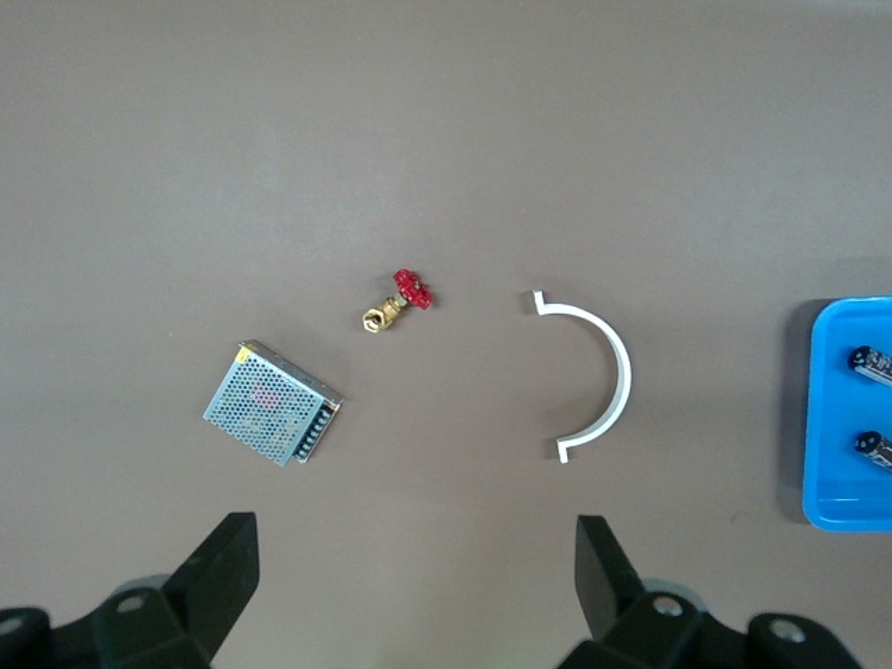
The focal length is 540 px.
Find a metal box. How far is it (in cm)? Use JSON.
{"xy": [268, 403], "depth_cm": 61.4}
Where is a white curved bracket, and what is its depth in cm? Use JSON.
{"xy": [547, 310], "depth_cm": 59.2}
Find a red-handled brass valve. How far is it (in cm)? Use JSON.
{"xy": [413, 293], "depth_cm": 57.6}
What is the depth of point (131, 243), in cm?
62.6
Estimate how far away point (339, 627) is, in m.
0.69
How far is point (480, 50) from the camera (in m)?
0.58
